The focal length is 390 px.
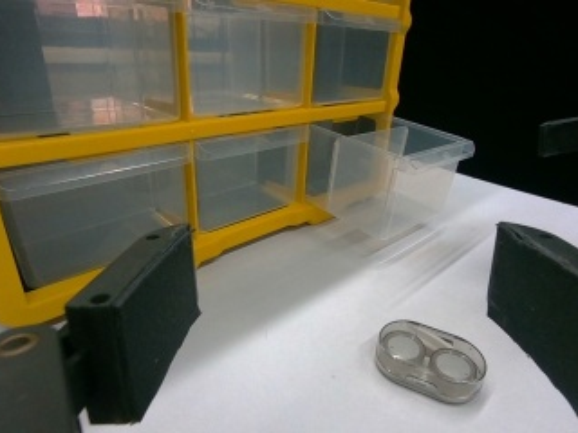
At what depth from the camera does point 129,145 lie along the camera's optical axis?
254 mm

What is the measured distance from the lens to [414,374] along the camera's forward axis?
0.222 m

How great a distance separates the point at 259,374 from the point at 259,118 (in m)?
0.193

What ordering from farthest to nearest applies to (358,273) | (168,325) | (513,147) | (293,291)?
(513,147)
(358,273)
(293,291)
(168,325)

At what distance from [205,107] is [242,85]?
1.50 inches

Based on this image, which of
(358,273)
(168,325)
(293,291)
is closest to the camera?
(168,325)

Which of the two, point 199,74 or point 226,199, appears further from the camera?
point 226,199

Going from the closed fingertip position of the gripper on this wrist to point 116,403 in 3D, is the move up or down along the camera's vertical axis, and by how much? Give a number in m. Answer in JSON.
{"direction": "down", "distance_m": 0.023}

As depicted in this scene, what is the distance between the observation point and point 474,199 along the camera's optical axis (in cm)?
51.1

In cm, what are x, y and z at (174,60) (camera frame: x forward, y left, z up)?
(26.4, 7.5, 10.3)

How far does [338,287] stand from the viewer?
0.316 metres

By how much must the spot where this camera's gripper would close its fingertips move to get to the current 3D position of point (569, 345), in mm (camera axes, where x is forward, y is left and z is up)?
(-41, -37, -17)

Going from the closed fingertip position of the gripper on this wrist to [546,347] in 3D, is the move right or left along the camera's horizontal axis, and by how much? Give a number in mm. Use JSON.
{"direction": "right", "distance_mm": 37}

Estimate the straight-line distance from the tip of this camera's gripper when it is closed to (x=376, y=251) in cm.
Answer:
26.8

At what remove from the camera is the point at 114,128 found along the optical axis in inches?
10.04

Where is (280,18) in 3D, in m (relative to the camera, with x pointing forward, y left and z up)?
(0.295, 0.006, 0.149)

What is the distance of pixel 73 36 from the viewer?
0.226 meters

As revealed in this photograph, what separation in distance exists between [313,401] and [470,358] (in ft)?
0.317

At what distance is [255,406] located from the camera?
0.213 meters

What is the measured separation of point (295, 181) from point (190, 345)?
19.0 cm

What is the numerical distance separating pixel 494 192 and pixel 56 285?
535 millimetres

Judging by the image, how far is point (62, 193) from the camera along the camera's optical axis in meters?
0.248

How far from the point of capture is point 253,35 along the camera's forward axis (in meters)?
0.301

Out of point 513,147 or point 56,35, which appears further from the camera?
point 513,147

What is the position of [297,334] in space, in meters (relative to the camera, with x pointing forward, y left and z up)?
(0.265, -0.006, -0.080)

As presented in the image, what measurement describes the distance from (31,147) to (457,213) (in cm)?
42.5

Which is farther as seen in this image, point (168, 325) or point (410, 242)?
point (410, 242)
